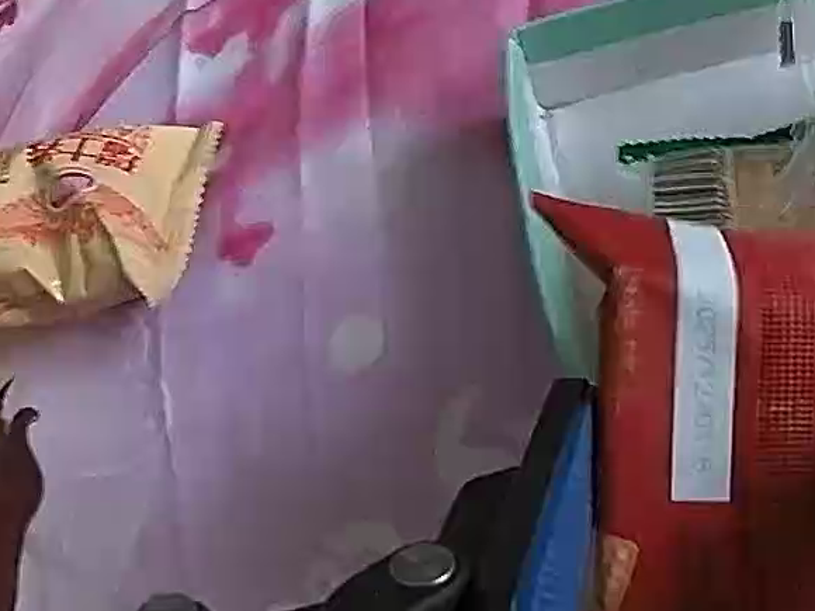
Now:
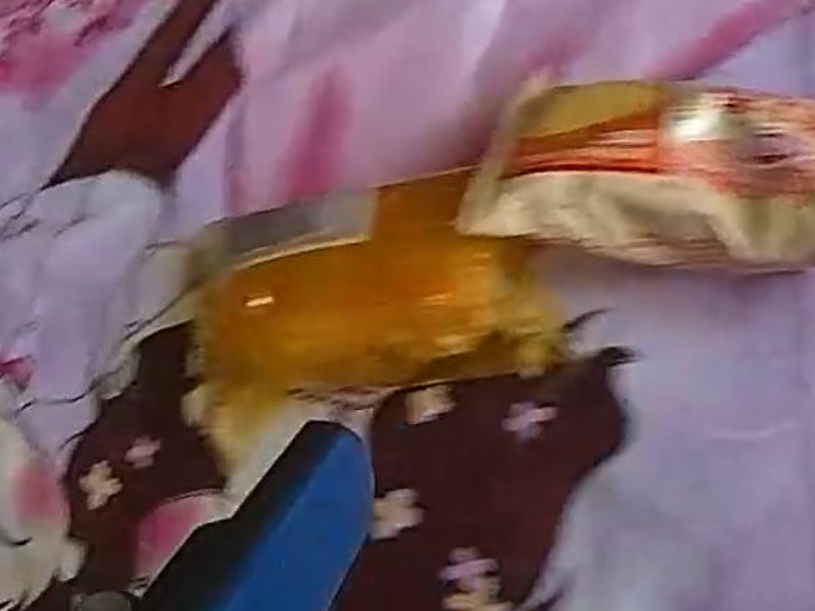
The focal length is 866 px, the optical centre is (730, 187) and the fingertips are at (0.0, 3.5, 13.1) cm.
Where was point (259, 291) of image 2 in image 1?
out of view
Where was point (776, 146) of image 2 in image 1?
[66, 187]
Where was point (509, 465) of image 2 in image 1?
out of view
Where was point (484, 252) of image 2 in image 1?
out of view
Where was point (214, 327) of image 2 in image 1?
out of view
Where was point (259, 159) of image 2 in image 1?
out of view
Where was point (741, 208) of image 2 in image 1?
[53, 254]
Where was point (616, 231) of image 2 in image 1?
out of view
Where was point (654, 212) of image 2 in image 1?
out of view
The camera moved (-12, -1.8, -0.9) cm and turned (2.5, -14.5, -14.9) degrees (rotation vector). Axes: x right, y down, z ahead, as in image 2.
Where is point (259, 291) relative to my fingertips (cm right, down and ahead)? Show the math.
Match in image 1: out of view, so can't triangulate
Estimated depth: about 18.5 cm
Right of the camera: about -11.3 cm
Down from the camera: about 2.5 cm
Offset = (right, down, depth) - fingertips = (-11.3, 2.5, 18.5) - (0.0, 3.5, 13.1) = (-11.3, -1.0, 5.4) cm
Would closing now pinch that exact spot? no
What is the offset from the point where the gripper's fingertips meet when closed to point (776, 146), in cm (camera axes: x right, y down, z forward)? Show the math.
Match in image 1: (66, 187)
Lens distortion: too large to triangulate
Estimated depth: about 20.7 cm
Right of the camera = (x - centre x) * depth / focal length = (776 - 730) * 20.7 / 866 = 1.1 cm
Down from the camera = (y - centre y) * depth / focal length = (146 - 187) * 20.7 / 866 = -1.0 cm
Offset = (right, down, depth) - fingertips = (1.1, -1.0, 20.7) - (0.0, 3.5, 13.1) = (1.1, -4.5, 7.6) cm
Would closing now pinch that exact spot? no
